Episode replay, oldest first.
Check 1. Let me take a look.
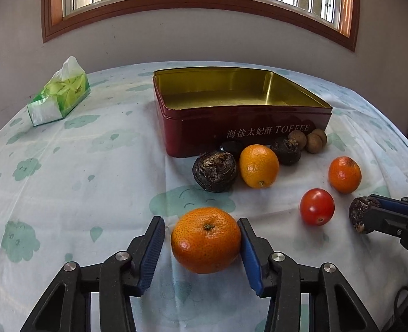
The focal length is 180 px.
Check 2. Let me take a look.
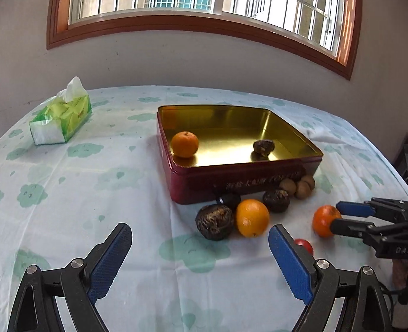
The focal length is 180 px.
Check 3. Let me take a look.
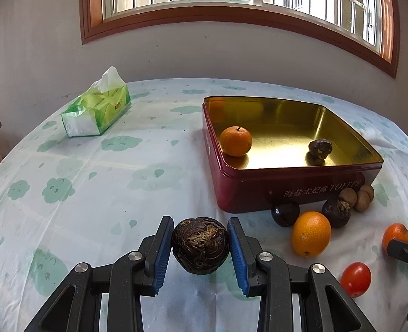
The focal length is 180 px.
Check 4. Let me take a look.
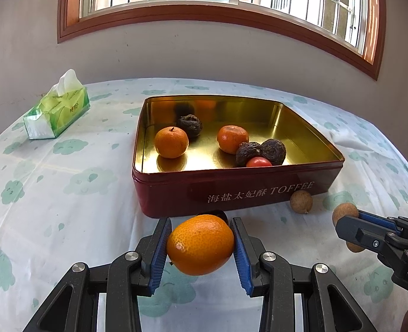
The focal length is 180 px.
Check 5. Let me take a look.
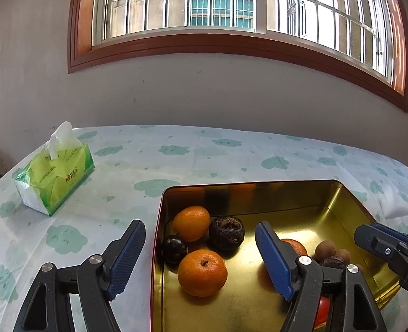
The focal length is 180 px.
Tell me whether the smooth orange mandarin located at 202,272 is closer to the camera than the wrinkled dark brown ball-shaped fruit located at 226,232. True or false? true
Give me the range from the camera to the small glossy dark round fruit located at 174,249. approximately 15.0 centimetres
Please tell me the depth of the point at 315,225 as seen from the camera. approximately 20.0 centimetres
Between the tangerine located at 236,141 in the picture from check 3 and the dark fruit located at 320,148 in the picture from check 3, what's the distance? approximately 12.6 centimetres
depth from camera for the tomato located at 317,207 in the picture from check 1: approximately 11.6 centimetres
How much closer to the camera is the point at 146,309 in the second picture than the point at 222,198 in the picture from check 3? 5.7 centimetres
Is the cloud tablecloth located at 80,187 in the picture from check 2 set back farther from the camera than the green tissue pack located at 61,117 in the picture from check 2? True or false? false
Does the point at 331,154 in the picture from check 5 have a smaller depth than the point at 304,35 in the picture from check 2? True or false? true
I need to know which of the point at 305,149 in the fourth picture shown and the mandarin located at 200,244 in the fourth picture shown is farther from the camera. the point at 305,149 in the fourth picture shown
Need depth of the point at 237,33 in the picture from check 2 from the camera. approximately 58.0 centimetres
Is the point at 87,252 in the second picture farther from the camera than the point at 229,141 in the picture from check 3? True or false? false
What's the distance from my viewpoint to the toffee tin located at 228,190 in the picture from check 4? approximately 14.9 centimetres
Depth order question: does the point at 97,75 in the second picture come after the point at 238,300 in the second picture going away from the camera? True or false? true
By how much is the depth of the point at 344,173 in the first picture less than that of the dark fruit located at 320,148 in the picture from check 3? 7.6 centimetres
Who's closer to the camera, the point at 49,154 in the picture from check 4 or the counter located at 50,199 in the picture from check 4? the counter located at 50,199 in the picture from check 4
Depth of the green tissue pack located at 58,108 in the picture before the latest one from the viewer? approximately 23.9 centimetres
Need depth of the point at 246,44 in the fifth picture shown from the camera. approximately 46.1 centimetres
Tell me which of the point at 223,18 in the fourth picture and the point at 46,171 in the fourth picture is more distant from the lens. the point at 223,18 in the fourth picture
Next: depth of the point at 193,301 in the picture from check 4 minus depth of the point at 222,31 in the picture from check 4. approximately -43.0 centimetres
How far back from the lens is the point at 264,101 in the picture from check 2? approximately 59.5 centimetres
